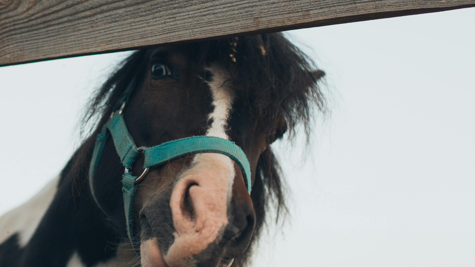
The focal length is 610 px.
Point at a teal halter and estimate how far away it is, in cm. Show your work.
Location: (153, 157)
Edge pixels: (89, 163), (242, 151)
Span in the image = √((242 - 89)² + (163 - 151)²) = 153 px
Real span ≈ 24.0 cm
Distance from the camera = focal length × real span / span in the image = 610 × 24.0 / 153 = 95.7 cm
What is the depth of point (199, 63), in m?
1.023
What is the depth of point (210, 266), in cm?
74.5
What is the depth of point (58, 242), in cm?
131.5
